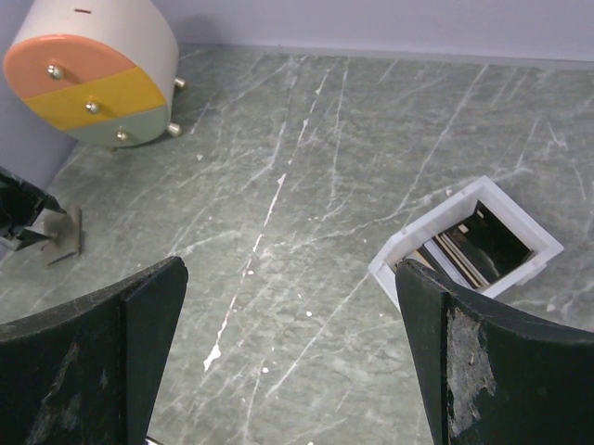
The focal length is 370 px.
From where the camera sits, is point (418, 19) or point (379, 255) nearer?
point (379, 255)

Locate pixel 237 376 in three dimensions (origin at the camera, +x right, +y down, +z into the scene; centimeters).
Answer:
(-9.1, 21.4, 49.6)

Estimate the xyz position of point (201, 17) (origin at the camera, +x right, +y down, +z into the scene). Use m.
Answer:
(-0.216, -0.429, 0.764)

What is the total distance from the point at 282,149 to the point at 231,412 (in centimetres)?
41.4

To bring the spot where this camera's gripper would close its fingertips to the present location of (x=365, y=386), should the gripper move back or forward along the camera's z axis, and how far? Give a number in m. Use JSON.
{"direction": "forward", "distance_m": 0.302}

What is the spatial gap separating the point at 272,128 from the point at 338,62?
0.605 ft

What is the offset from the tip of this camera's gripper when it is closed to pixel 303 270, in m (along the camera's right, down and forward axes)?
(0.002, 0.057, 0.387)

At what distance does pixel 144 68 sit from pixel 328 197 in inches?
13.90

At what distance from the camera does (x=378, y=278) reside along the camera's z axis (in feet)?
1.548

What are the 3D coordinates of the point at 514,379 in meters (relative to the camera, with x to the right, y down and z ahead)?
(0.038, 0.029, 0.065)

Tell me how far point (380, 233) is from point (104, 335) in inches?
18.47

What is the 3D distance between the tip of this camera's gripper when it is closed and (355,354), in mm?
364

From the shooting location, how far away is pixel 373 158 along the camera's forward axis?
58.6cm

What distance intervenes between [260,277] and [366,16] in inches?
19.05

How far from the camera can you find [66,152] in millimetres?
792

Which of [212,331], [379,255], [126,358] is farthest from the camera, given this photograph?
[212,331]

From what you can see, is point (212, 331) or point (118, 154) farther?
point (118, 154)

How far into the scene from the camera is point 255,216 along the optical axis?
0.596 metres

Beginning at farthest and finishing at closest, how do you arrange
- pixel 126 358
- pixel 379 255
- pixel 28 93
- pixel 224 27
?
1. pixel 224 27
2. pixel 28 93
3. pixel 379 255
4. pixel 126 358

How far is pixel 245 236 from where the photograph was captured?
585mm

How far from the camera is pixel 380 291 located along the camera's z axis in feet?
1.625

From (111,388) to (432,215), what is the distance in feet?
1.345

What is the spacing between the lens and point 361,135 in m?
0.611

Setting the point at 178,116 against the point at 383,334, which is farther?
the point at 178,116

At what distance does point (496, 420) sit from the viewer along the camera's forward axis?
74 millimetres

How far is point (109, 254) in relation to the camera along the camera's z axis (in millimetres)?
639

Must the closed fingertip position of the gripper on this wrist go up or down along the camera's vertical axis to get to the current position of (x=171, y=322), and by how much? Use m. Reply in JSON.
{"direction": "down", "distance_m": 0.021}
